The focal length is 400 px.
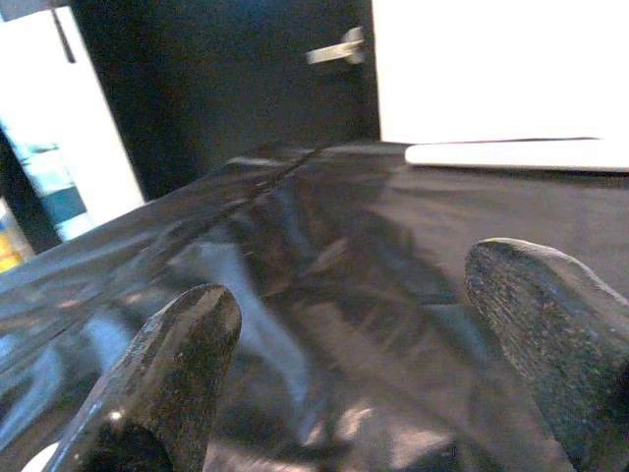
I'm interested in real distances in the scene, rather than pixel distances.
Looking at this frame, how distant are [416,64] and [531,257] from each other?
2.001ft

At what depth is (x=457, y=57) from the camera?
58.0cm

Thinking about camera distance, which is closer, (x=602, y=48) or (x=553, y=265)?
(x=553, y=265)

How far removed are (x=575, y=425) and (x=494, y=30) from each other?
60.0 cm

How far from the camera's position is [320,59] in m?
0.76

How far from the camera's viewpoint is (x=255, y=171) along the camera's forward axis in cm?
57.1

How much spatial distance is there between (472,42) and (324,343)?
511mm

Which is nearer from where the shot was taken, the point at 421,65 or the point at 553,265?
the point at 553,265

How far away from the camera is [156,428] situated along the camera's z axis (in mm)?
61

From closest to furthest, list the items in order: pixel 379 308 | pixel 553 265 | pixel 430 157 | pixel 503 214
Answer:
pixel 553 265 < pixel 379 308 < pixel 503 214 < pixel 430 157

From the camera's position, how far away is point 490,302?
3.64 inches

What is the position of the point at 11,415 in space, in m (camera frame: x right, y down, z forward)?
(-0.161, 0.098, 0.210)

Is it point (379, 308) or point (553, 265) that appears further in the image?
point (379, 308)

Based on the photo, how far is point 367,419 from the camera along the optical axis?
192 mm

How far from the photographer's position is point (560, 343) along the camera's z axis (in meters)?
0.07

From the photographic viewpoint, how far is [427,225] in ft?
1.25

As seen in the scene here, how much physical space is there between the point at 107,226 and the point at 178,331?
41.3cm

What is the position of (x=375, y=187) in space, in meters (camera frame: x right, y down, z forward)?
(0.074, -0.053, 0.489)

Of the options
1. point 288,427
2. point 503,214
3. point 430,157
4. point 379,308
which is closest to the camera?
point 288,427

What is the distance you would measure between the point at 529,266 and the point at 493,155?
46.7cm

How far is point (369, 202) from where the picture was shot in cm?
44.9

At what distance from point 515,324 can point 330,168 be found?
0.50 meters

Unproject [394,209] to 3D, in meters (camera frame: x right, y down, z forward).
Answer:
(0.084, -0.022, 0.423)
